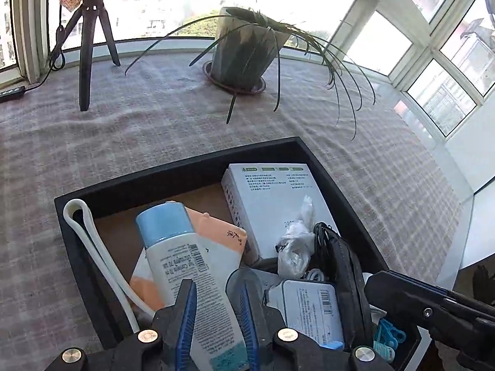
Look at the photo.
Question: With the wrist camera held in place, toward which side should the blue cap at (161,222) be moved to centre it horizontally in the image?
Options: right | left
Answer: right

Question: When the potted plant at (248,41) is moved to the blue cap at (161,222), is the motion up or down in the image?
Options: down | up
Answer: down

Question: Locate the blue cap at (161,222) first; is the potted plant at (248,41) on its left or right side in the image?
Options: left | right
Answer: right

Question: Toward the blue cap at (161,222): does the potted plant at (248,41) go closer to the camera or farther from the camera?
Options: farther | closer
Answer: closer

